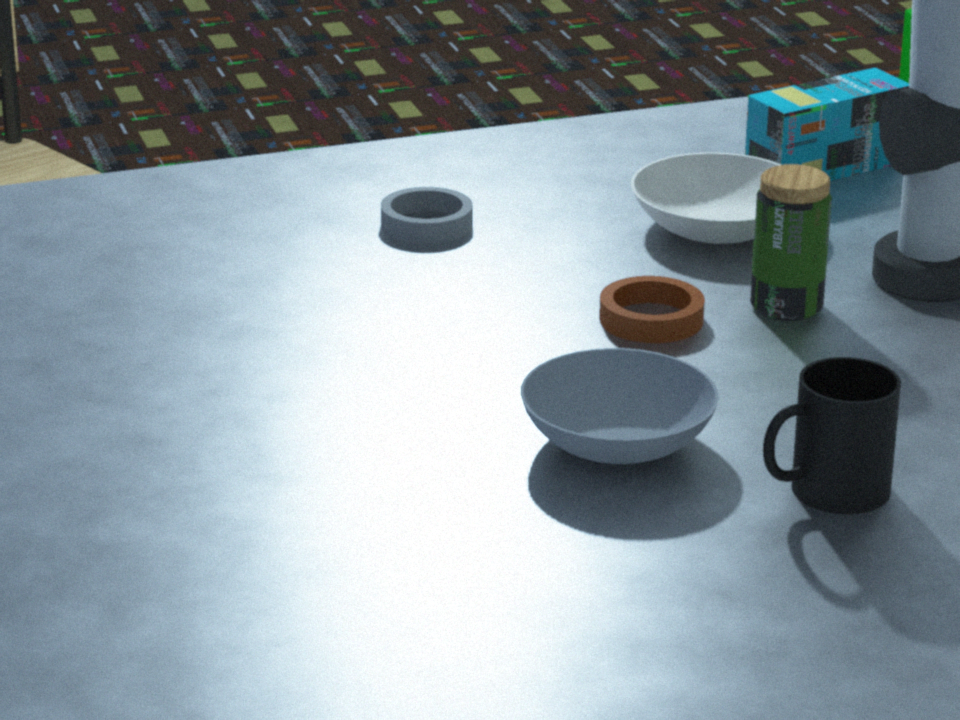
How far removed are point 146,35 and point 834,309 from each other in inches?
143.68

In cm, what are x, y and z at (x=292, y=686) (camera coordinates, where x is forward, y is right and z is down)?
(180.1, -13.9, 24.2)

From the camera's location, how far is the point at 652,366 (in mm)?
2187

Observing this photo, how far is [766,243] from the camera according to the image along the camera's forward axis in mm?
2327

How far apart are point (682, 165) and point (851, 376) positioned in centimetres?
60.1

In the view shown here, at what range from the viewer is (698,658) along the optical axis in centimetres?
183.7

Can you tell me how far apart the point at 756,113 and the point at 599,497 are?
2.397 ft

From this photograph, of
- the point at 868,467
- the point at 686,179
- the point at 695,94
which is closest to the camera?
the point at 868,467

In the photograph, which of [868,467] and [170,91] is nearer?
[868,467]

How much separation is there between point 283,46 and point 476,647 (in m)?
4.00

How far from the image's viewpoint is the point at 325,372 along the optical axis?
2255mm

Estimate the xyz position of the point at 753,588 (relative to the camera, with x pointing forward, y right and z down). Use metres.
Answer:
(1.925, 0.217, 0.181)

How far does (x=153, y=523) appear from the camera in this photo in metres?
2.01

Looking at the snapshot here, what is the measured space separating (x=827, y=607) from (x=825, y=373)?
0.24 m

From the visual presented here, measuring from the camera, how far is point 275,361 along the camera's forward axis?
7.463 feet

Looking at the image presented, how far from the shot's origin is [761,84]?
5.50m

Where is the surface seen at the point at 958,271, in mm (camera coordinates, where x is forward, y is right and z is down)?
(2384, 469, -87)

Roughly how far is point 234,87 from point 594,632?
3.74 meters

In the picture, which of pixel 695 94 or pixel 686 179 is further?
pixel 695 94

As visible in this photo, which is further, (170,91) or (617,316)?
(170,91)

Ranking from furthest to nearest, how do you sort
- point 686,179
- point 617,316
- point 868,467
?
point 686,179, point 617,316, point 868,467

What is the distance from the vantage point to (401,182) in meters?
2.66

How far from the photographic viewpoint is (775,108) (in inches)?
102.78
